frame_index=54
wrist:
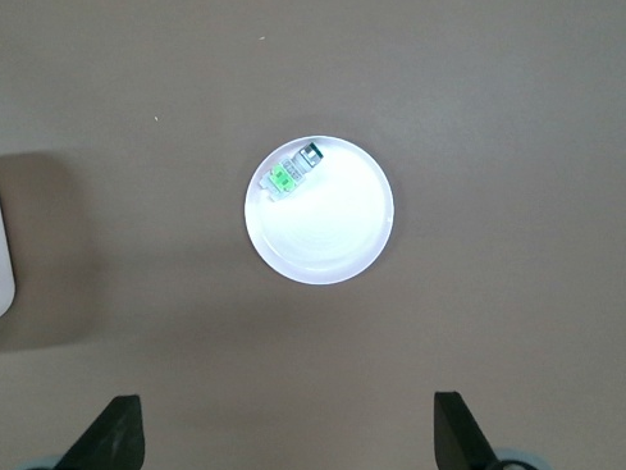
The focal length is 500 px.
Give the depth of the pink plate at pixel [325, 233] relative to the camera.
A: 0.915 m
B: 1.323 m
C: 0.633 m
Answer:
C
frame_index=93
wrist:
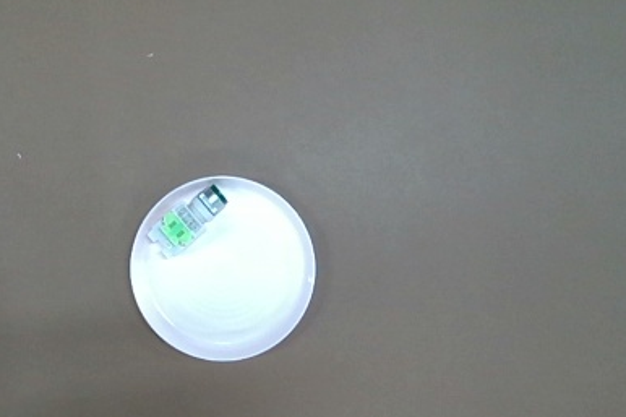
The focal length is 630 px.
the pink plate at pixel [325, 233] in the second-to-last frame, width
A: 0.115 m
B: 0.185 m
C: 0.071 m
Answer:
B
